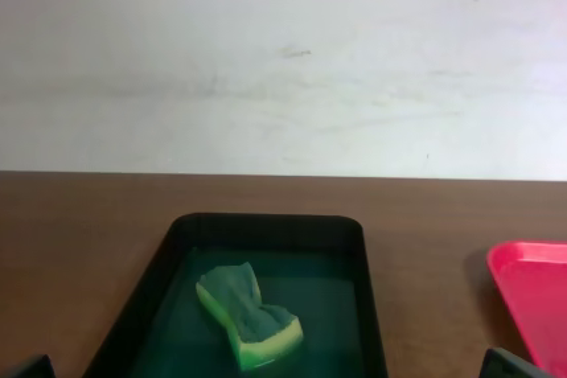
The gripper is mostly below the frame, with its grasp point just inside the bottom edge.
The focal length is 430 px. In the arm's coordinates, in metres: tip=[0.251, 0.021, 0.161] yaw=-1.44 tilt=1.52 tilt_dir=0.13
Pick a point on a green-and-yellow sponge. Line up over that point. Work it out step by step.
Green-and-yellow sponge: at (262, 327)
Spot straight below the gripper: below the picture
Gap right in the picture ≈ -0.009 m
Gap up in the picture ≈ 0.178 m
Picture right, in the arm's axes = (cos(yaw), sin(yaw)) = (cos(-1.44), sin(-1.44)) = (0.130, -0.991)
Picture up, in the arm's axes = (-sin(yaw), cos(yaw)) = (0.991, 0.130)
Move = gap right · picture right + gap up · picture up = -0.009 · (0.130, -0.991) + 0.178 · (0.991, 0.130) = (0.175, 0.032) m
Target = tip + move = (0.251, 0.021) + (0.175, 0.032) = (0.426, 0.053) m
Distance to move = √(0.175² + 0.032²) = 0.178 m
Lined up to begin with (within 0.02 m)? 0.178 ≥ 0.02, so no
